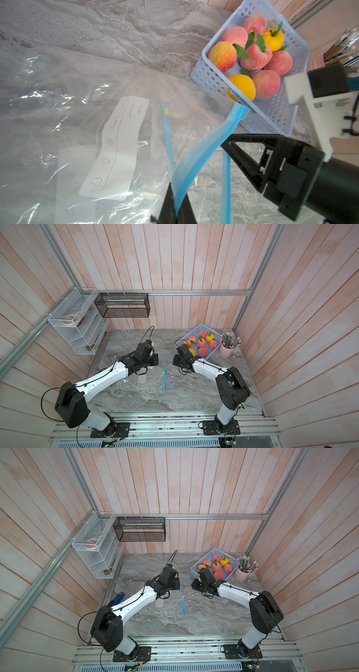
In this image, the depth of the spot at pixel (217, 196) is roughly 0.268 m.
The z-distance from the camera to the spot at pixel (118, 70) is 0.264 m.
The camera's distance to the spot at pixel (249, 120) is greater than its distance to the spot at pixel (130, 128) by 0.055 m.
Seen from the camera, the spot at pixel (272, 58) lies at a depth of 0.363 m.
